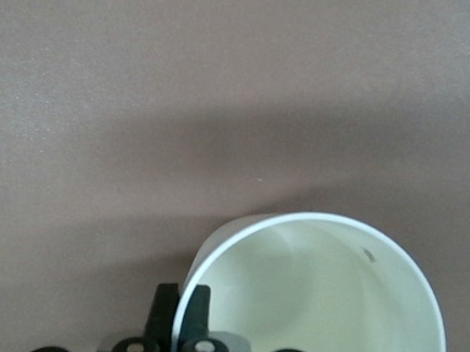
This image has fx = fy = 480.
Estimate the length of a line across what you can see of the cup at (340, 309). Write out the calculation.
Real size ≈ 7.6 cm
Edge pixels: (186, 280), (443, 330)
Size in pixels = sqrt((443 - 186)^2 + (330 - 280)^2) = 262 px
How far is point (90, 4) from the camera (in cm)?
21.0
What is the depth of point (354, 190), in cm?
22.5
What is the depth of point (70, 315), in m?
0.218
